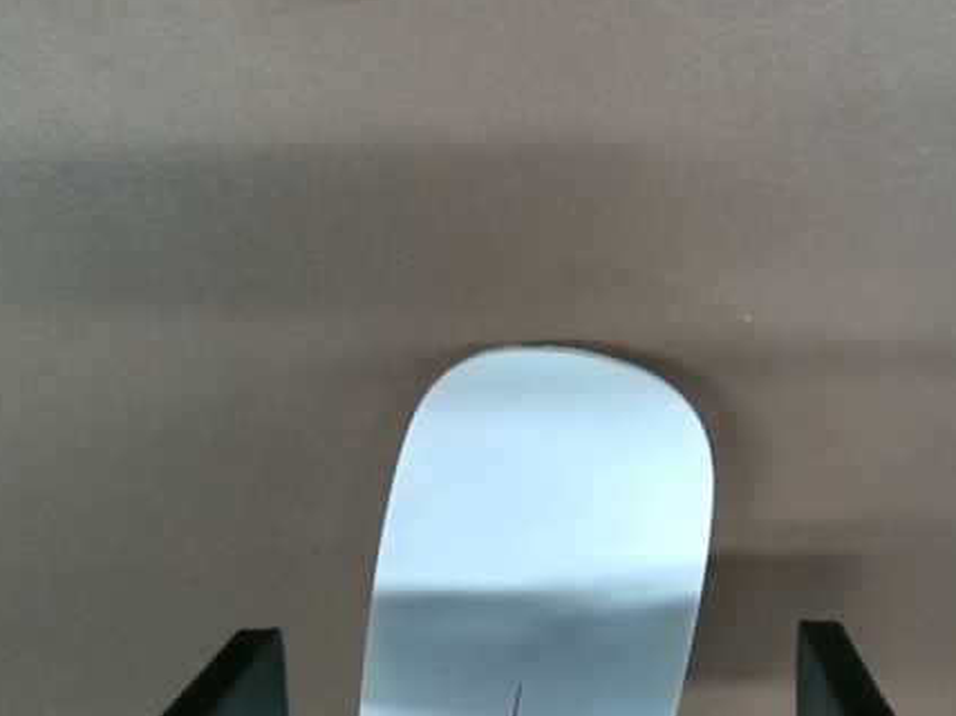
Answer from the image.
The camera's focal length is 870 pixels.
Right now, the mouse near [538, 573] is 0.018 m from the gripper tips.
